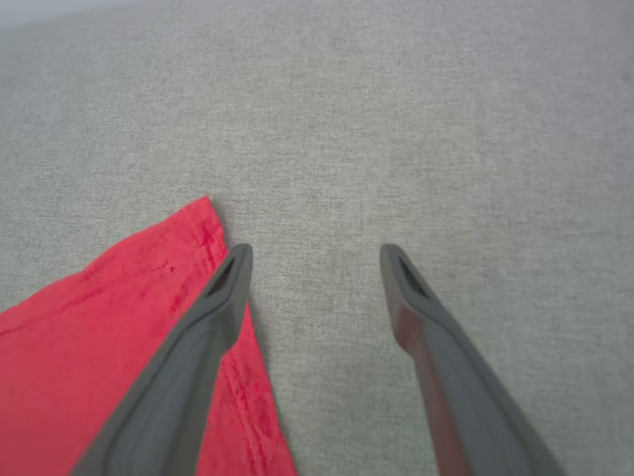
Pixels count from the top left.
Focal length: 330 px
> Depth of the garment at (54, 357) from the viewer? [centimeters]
17.6 cm
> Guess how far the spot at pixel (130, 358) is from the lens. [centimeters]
17.0 cm
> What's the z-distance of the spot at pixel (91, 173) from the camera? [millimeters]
219 mm
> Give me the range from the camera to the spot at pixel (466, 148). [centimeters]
18.7 cm
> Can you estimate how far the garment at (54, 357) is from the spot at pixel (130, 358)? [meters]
0.049 m
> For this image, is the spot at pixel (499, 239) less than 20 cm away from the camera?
yes
